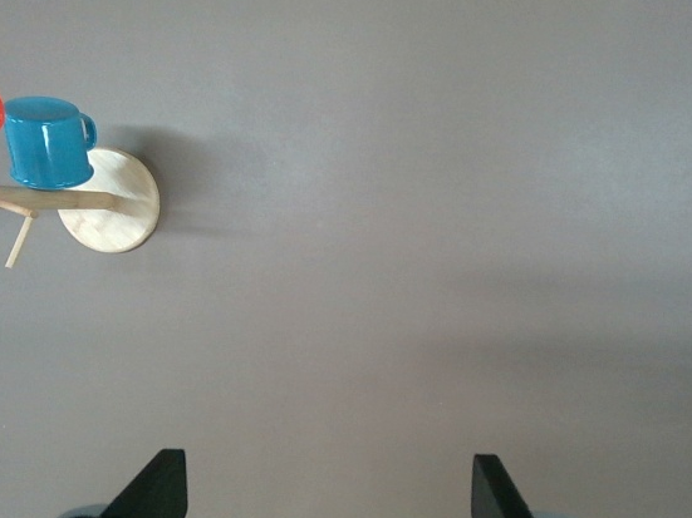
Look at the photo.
Prompt: Roughly how far is the wooden mug tree @ (112, 217) from the teal mug @ (49, 142) in the actual scene?
[A] 16.2 cm [B] 27.8 cm
Response: [A] 16.2 cm

Prompt: To pick up the teal mug @ (49, 142), how wide is it across?
[A] 0.9 cm [B] 9.2 cm [C] 4.3 cm [D] 2.0 cm
Response: [B] 9.2 cm

